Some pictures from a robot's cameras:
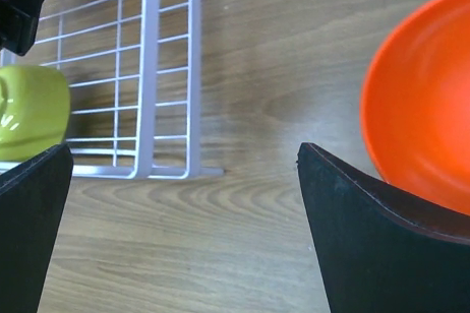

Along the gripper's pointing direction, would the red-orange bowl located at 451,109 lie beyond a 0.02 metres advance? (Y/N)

Y

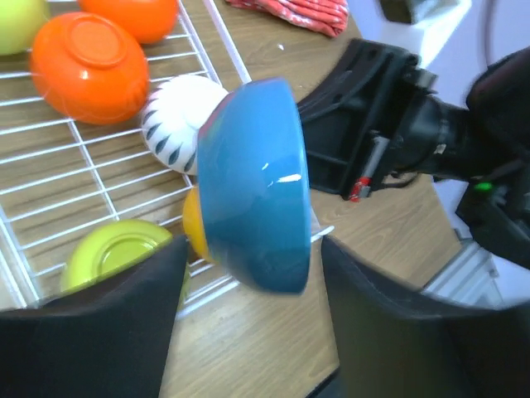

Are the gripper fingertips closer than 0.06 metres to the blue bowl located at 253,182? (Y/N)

Y

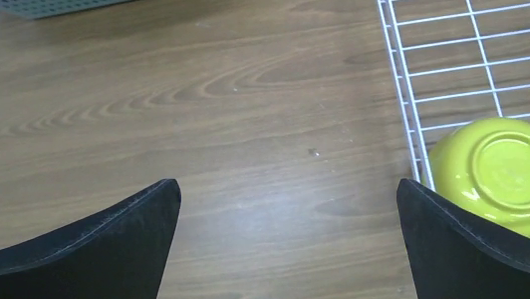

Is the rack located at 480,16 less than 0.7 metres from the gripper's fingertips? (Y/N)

Y

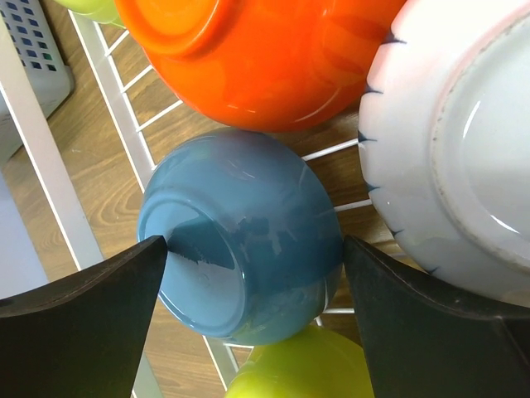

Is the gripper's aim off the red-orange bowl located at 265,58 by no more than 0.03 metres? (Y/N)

N

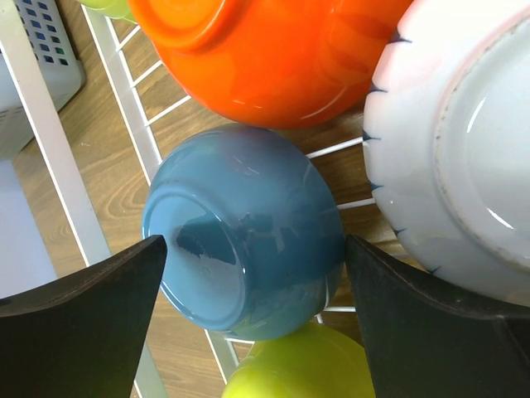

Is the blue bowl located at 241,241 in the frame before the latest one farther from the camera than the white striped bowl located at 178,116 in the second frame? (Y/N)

N

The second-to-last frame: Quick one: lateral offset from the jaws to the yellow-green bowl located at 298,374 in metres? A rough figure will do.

Right 0.02 metres

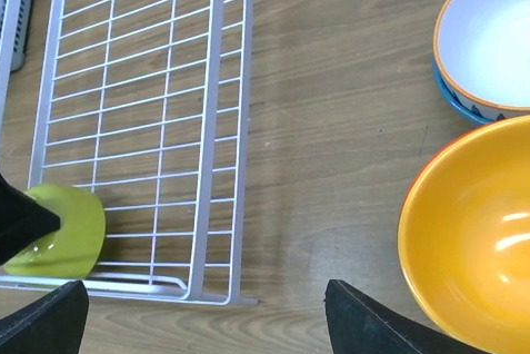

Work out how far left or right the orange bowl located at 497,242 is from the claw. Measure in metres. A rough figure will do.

Right 0.15 metres

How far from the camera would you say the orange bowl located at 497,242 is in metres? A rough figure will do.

Roughly 0.22 metres

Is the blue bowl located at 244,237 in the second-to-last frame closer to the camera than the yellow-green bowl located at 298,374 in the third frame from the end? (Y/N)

Y

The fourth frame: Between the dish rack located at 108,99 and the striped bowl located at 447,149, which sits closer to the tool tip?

The striped bowl

